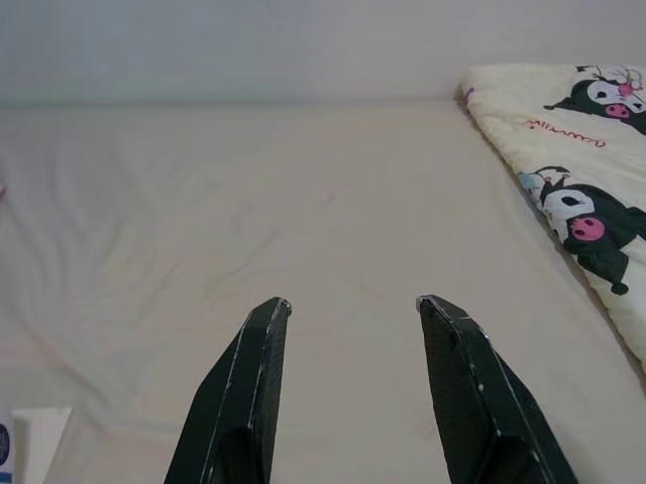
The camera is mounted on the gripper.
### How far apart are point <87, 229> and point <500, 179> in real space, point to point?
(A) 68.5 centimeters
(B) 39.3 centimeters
(A)

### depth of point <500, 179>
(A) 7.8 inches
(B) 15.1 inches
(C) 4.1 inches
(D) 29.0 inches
(D)

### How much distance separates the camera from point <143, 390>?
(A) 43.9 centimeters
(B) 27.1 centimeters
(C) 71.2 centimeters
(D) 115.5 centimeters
(A)

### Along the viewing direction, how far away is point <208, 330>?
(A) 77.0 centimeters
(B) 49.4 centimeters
(B)

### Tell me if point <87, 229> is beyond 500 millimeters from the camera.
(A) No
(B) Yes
(B)

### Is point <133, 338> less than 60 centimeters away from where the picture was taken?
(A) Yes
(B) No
(A)

